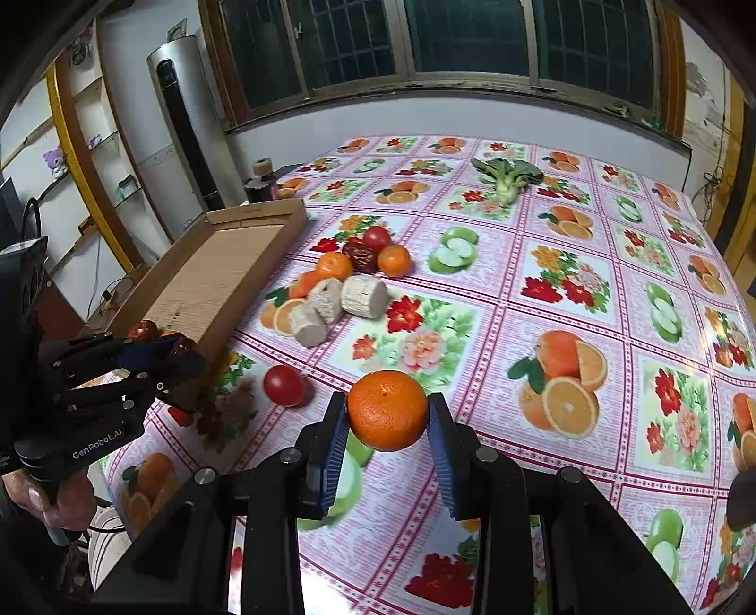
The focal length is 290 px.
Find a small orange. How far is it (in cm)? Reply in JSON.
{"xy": [334, 263], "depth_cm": 26.7}
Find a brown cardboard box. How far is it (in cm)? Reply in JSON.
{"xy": [203, 285], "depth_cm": 32.4}
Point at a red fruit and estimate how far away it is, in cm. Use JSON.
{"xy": [284, 385], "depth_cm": 19.2}
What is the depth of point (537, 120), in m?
0.89
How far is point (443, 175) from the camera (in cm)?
44.4
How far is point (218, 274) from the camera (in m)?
0.34
